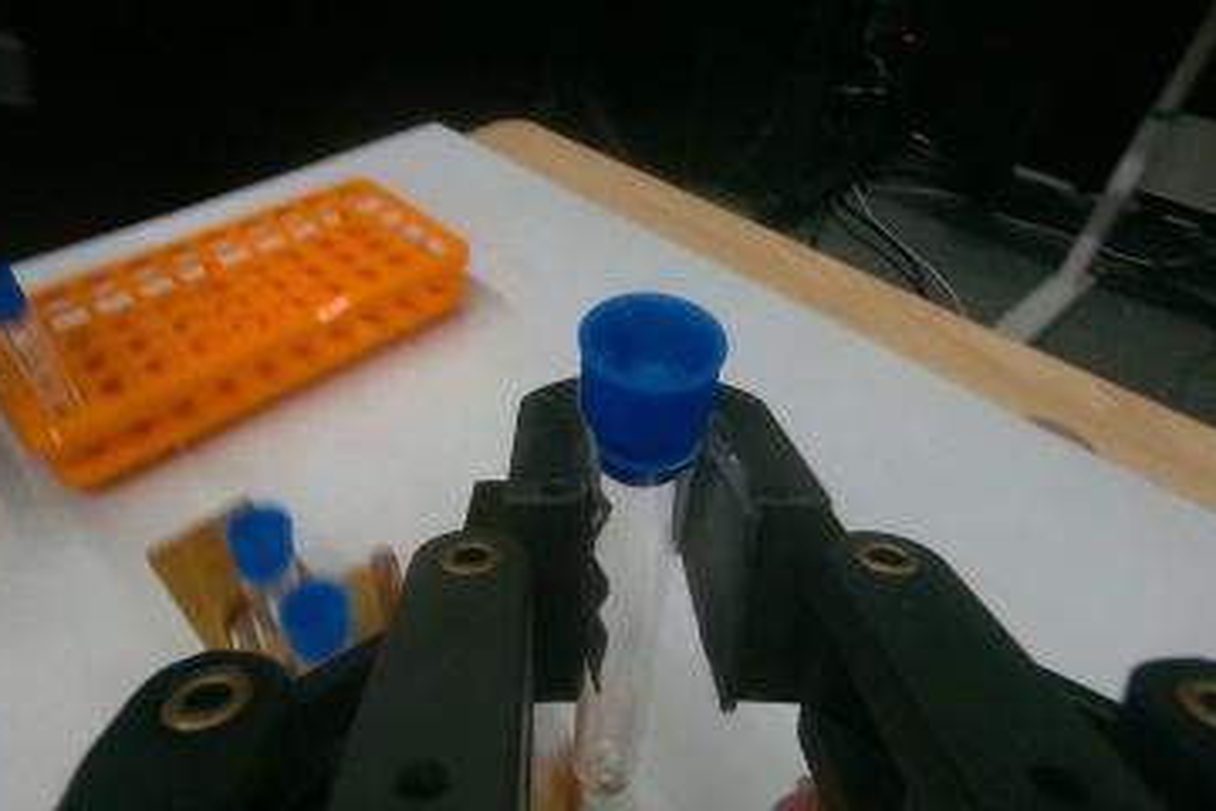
Of the blue cap at pixel (650, 336) and the orange plastic rack at pixel (204, 326), which sits deeper in the scene? -> the orange plastic rack
Estimate the distance that separates the orange plastic rack at pixel (204, 326) and the blue cap at pixel (650, 336). (Unit: cm) A rough figure will do. Don't use digits. -> thirty-six centimetres
Quick question, how long is the orange plastic rack at pixel (204, 326) in cm? A rough figure will do. Don't use digits. -> twenty-four centimetres
